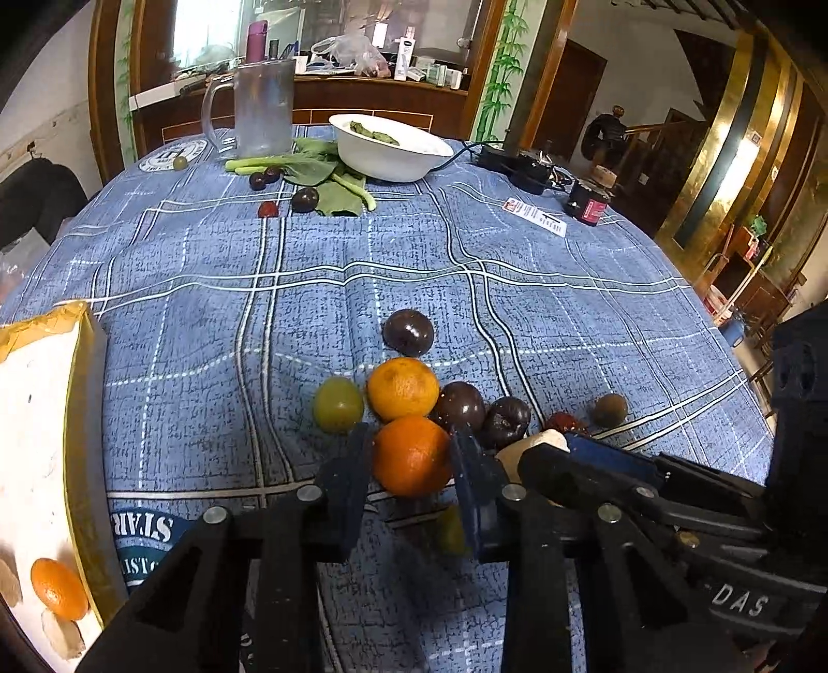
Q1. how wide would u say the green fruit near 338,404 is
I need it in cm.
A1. 2.4 cm

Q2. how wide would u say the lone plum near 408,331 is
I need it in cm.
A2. 2.9 cm

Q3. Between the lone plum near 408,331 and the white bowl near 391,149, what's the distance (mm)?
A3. 217 mm

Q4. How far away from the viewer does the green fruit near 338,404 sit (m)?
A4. 0.137 m

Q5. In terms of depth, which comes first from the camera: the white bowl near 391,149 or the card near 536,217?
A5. the white bowl

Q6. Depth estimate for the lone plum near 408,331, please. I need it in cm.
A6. 17.3 cm

